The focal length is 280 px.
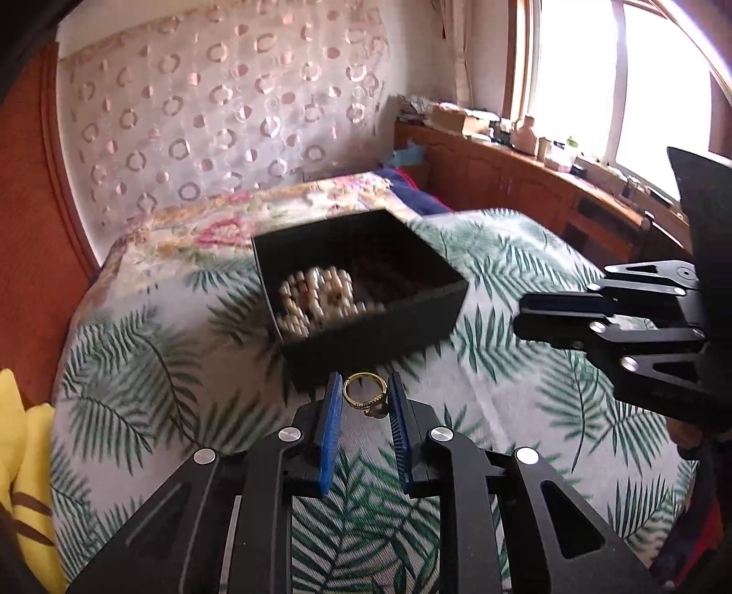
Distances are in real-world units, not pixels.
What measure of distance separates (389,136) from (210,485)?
2.37 m

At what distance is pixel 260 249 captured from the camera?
0.23 metres

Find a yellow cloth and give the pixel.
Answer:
[23,439]

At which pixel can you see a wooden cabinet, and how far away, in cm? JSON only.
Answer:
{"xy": [526, 178], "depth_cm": 113.4}

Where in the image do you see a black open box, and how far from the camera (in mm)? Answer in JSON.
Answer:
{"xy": [362, 293], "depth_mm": 221}

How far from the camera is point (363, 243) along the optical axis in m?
0.27

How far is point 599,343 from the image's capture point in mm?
96

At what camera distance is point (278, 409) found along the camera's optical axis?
6.80 inches

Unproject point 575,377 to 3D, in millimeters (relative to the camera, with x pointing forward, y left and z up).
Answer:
(187, -180, -57)

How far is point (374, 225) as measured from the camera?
0.853ft

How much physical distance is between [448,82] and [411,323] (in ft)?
7.50

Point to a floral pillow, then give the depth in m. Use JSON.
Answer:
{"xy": [275, 210], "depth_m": 1.075}

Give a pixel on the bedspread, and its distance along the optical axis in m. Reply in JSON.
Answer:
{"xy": [503, 389], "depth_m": 0.184}

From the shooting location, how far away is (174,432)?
0.492 feet

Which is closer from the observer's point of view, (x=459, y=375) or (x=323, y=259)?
(x=459, y=375)

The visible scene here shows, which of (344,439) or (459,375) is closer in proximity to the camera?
(344,439)

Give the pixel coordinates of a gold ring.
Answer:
[364, 394]

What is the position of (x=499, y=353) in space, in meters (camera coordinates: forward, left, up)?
(0.208, -0.109, -0.034)

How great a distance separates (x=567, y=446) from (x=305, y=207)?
1148mm

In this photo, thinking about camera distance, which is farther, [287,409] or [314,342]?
[287,409]

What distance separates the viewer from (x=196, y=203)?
1.63 meters

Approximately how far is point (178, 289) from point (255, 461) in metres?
0.27

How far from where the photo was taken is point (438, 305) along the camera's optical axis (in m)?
0.18
